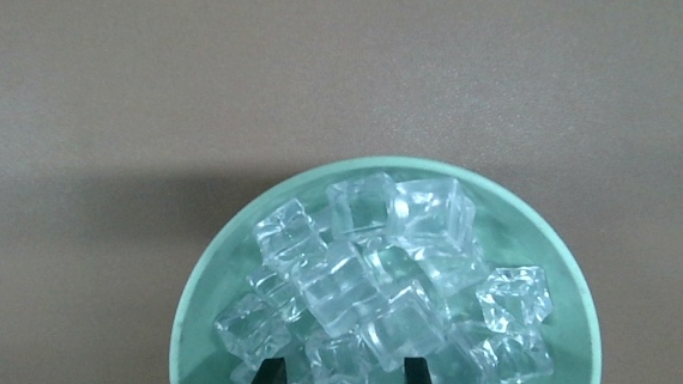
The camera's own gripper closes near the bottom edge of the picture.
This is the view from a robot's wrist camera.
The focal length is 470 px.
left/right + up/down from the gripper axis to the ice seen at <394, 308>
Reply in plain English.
The gripper should go 19 mm to the right and 21 mm up.

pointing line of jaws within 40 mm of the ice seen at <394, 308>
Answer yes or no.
yes

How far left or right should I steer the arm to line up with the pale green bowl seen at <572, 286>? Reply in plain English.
That's 72 mm to the right.

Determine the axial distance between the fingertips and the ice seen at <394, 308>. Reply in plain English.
Approximately 20 mm.

